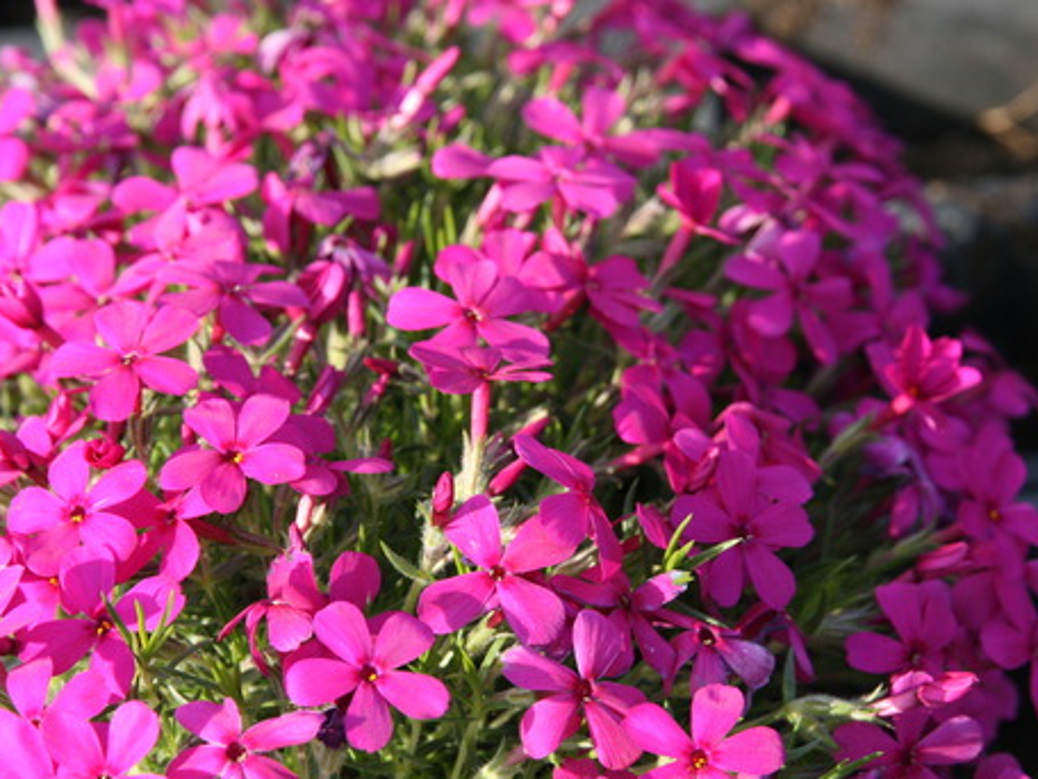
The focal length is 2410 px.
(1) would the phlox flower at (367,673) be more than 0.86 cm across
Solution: Yes
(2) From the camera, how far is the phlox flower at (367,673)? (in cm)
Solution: 32.3
